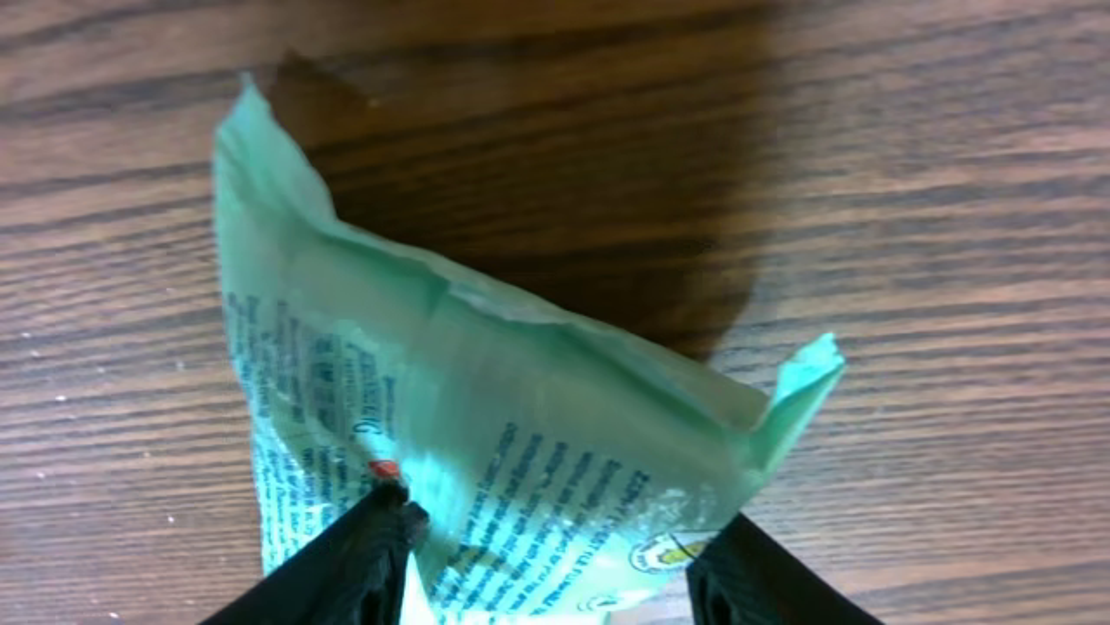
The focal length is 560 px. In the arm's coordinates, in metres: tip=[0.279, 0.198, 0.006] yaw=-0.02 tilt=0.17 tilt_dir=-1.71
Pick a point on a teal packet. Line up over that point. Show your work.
Teal packet: pixel (580, 450)
Spot straight below the gripper: (548, 516)
Offset right in the picture ~ 0.004 m
Offset up in the picture ~ 0.026 m
Picture right, in the arm's axes = (cos(yaw), sin(yaw)) = (cos(-0.02), sin(-0.02)) = (1.000, -0.020)
Picture up, in the arm's axes = (-sin(yaw), cos(yaw)) = (0.020, 1.000)
Move = offset right * picture right + offset up * picture up = 0.004 * (1.000, -0.020) + 0.026 * (0.020, 1.000) = (0.005, 0.026) m
Goal = tip + move = (0.279, 0.198) + (0.005, 0.026) = (0.284, 0.224) m
Length of the move = sqrt(0.005**2 + 0.026**2) = 0.026 m
Already lined up (within 0.02 m)? 0.026 >= 0.02, so no
